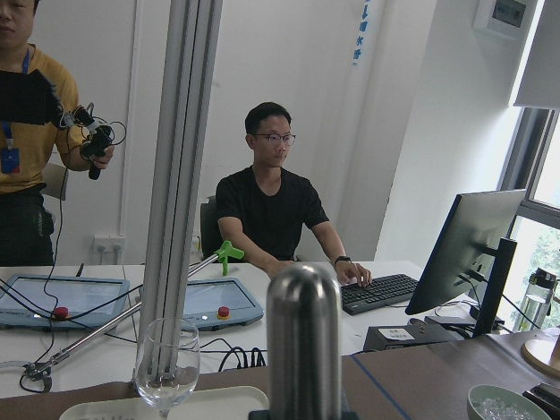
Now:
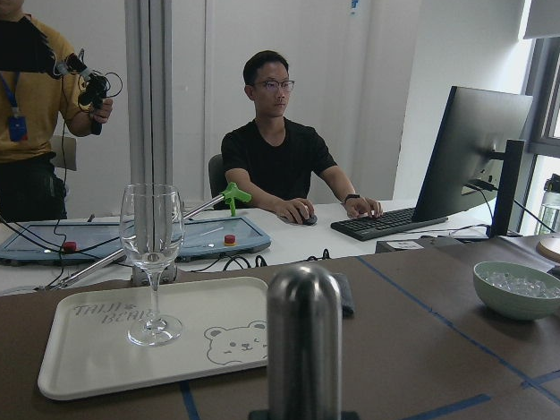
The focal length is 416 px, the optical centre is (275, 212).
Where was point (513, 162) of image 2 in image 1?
[505, 261]
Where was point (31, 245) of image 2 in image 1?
[19, 307]
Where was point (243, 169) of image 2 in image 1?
[237, 218]
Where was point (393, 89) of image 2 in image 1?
[387, 142]
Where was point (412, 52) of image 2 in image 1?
[409, 110]
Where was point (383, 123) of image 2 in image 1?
[374, 173]
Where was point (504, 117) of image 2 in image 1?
[499, 213]
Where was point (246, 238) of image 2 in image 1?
[239, 309]
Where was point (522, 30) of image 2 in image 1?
[513, 98]
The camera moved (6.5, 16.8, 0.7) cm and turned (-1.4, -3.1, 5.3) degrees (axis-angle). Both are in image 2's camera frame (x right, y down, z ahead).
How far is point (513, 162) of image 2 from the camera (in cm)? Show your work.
In image 1: (505, 261)
Lens distortion: small
With the camera's turn undone = (505, 261) rotated by (1.4, 3.1, -5.3) degrees = (538, 229)
Disparity in y = 229 - 162 = 67 px
Pixels from centre = 229 - 212 = 17 px
Depth = (focal length * move down - pixels from centre * move ahead) / disparity = (416 * 16.8 - 17 * 0.7) / 67 = (6988.8 - 11.9) / 67 = 6976.9 / 67 = 104.1 cm
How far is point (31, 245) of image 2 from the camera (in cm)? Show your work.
In image 1: (19, 307)
Lens distortion: small
With the camera's turn undone = (19, 307) rotated by (1.4, 3.1, -5.3) degrees = (59, 315)
Disparity in y = 315 - 245 = 70 px
Pixels from centre = 315 - 212 = 103 px
Depth = (focal length * move down - pixels from centre * move ahead) / disparity = (416 * 16.8 - 103 * 0.7) / 70 = (6988.8 - 72.1) / 70 = 6916.7 / 70 = 98.8 cm
